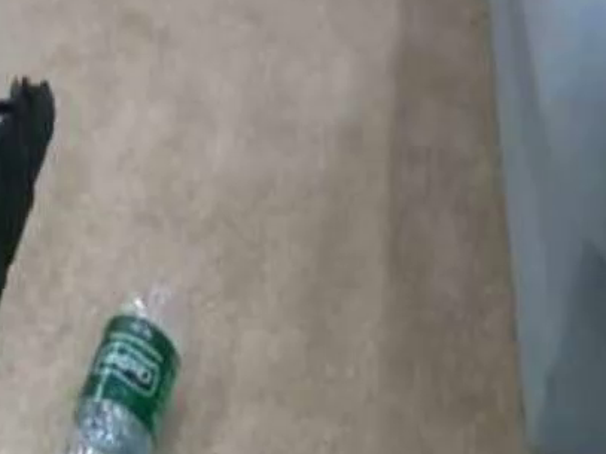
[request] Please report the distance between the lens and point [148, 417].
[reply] In camera coordinates, point [148, 417] has a depth of 0.518 m.
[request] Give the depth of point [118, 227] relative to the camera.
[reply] The camera sees point [118, 227] at a depth of 0.689 m.
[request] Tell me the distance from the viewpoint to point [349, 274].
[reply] The z-distance from the camera to point [349, 274] is 0.667 m.
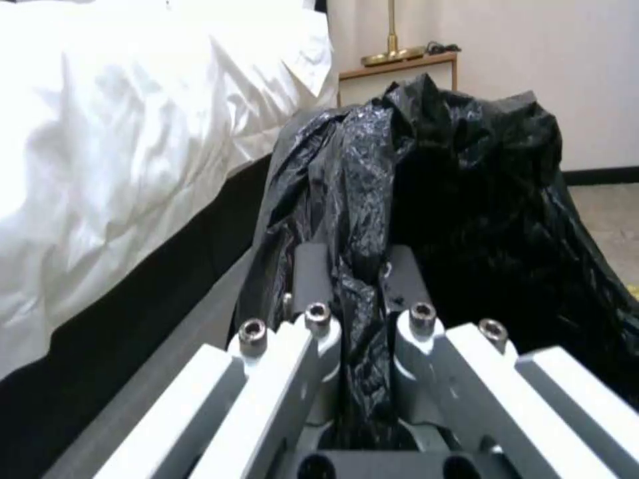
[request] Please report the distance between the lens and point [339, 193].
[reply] In camera coordinates, point [339, 193] has a depth of 0.120 m.
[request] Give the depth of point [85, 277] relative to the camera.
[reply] The camera sees point [85, 277] at a depth of 0.347 m.
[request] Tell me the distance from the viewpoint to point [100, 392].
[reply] The z-distance from the camera to point [100, 392] is 0.415 m.
